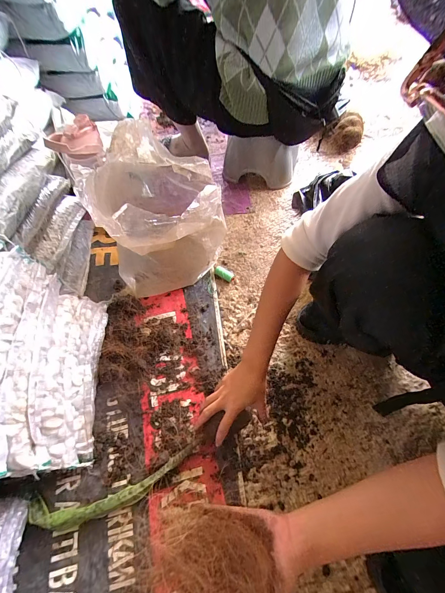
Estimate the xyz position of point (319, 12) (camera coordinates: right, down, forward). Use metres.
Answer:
(0.195, -0.573, 0.529)

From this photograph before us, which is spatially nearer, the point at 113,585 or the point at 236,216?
the point at 113,585

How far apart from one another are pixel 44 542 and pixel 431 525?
563 millimetres

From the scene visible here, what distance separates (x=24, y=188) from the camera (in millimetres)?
523

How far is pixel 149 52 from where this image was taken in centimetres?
63.1

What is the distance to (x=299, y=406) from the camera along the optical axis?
532 mm

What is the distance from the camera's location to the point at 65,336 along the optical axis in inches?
19.50

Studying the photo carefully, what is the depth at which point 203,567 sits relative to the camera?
27.2cm

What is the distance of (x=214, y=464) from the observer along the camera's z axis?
0.48 metres

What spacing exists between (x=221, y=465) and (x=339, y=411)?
0.824 feet

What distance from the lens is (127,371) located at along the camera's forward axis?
55.0 centimetres

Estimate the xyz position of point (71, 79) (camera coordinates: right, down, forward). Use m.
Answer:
(-0.517, -0.743, 0.899)

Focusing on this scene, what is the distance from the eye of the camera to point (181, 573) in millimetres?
269

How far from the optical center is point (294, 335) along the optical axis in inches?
24.18

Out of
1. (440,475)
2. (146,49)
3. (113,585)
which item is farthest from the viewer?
(146,49)

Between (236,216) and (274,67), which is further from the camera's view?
(236,216)

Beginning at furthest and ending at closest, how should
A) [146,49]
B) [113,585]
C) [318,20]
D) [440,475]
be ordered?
[146,49] → [318,20] → [113,585] → [440,475]

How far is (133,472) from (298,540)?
0.31 meters

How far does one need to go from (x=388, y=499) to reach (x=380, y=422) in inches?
9.76

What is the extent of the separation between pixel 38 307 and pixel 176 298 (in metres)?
0.29

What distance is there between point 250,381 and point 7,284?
0.42m

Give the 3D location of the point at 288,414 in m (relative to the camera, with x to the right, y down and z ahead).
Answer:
(0.133, 0.236, 0.525)

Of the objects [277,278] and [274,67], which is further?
[274,67]
